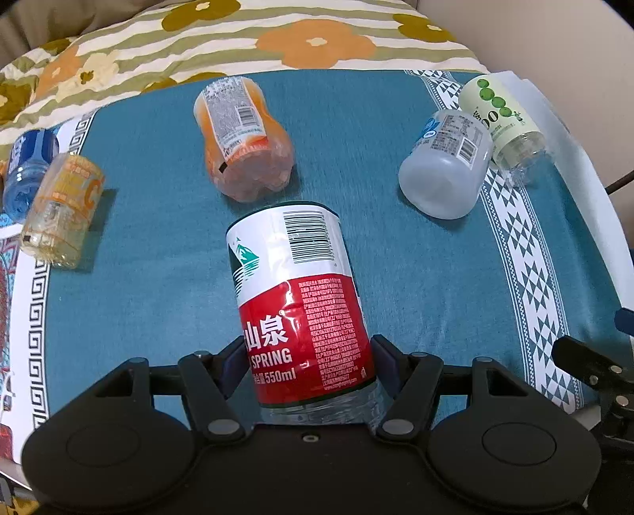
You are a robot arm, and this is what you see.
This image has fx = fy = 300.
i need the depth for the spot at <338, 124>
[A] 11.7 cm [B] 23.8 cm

[B] 23.8 cm

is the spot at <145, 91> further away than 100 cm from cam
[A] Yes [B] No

[B] No

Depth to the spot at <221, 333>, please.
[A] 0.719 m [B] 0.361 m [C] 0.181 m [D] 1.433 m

[C] 0.181 m

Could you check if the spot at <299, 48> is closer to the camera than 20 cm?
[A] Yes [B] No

[B] No

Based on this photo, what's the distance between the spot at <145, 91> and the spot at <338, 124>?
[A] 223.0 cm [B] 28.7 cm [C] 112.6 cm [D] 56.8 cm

[D] 56.8 cm

